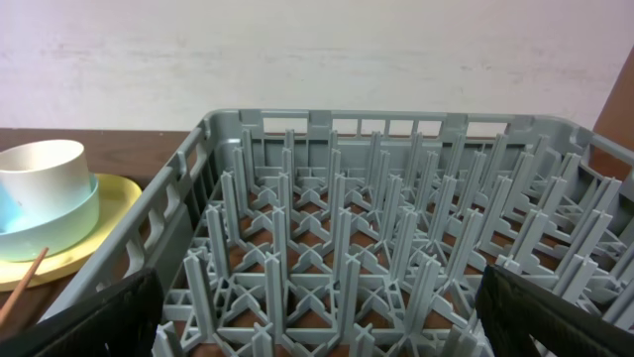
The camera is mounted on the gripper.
Which sideways direction, right or left, would bring the gripper nearer to the chopstick located at x=23, y=284 as the camera sees it?
left
Would taping a card over the right half of the image leave the chopstick located at x=23, y=284 mostly uncovered?
yes
